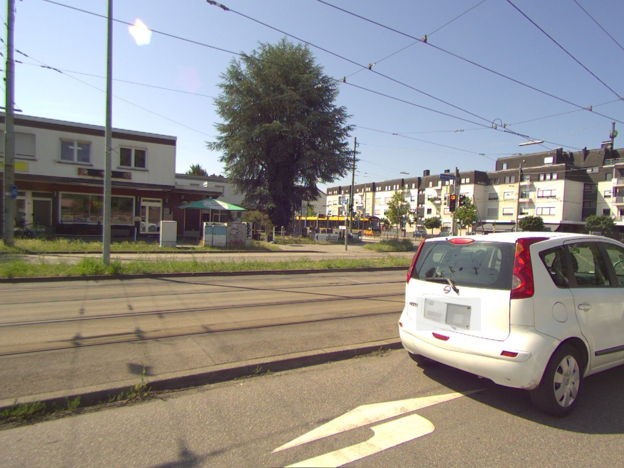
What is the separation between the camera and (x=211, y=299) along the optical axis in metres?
7.31

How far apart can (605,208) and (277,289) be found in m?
71.4

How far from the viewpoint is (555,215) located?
62466 mm

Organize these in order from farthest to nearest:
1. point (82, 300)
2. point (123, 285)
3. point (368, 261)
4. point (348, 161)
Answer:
point (348, 161) → point (368, 261) → point (123, 285) → point (82, 300)

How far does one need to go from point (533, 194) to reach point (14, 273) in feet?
238

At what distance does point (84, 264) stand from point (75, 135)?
1806 centimetres

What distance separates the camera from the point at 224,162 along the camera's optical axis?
130 feet

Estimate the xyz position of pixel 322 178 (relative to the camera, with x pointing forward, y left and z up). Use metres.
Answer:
(38.82, -1.01, 5.33)

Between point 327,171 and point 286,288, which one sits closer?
point 286,288

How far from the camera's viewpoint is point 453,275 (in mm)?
3693

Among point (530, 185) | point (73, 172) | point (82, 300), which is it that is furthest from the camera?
point (530, 185)

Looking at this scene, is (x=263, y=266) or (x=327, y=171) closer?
(x=263, y=266)

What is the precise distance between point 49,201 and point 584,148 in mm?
75923

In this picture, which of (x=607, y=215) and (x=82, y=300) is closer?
(x=82, y=300)

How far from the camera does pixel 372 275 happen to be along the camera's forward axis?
11945 millimetres

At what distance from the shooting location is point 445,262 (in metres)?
4.40

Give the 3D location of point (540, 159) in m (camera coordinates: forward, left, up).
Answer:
(67.55, -39.99, 12.56)

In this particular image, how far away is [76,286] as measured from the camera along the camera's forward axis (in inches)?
320

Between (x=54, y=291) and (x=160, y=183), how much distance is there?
780 inches

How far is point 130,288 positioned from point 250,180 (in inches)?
1270

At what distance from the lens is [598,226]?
57962mm

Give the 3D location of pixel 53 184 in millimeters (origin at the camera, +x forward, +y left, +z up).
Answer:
(24780, 16757, 3082)

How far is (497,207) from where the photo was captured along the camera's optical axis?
232 feet
